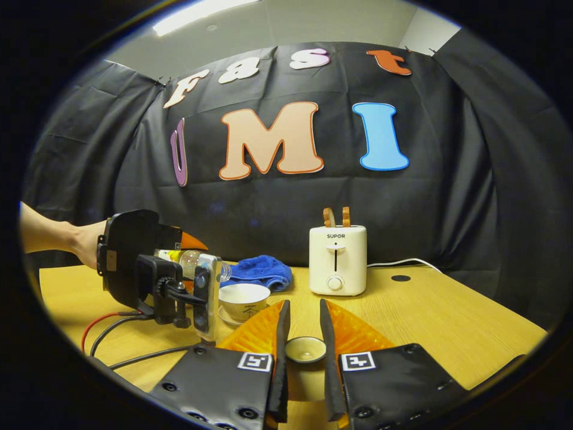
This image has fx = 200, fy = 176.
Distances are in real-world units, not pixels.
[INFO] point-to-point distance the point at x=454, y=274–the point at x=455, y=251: 3.8 inches.
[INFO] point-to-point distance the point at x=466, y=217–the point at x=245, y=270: 29.2 inches.
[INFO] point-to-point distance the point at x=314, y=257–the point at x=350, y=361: 13.8 inches.
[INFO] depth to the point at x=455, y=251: 17.7 inches.
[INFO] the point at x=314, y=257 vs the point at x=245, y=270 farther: The point at x=245, y=270.
